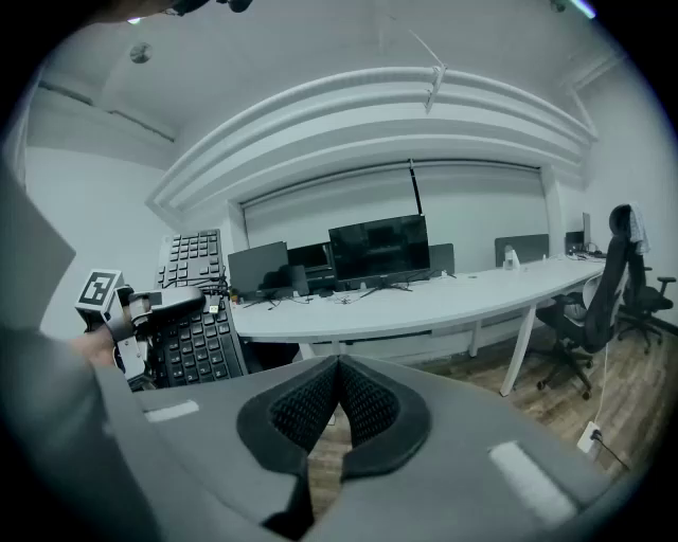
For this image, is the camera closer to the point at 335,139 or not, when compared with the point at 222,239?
Yes.
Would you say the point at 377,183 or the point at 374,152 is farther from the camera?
The point at 377,183.
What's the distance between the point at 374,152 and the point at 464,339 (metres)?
~1.95 m.
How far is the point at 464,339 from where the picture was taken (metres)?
~1.30 m.
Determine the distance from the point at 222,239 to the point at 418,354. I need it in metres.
~2.33 m.
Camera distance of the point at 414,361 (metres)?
~1.36 m.
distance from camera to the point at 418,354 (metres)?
~1.40 m.
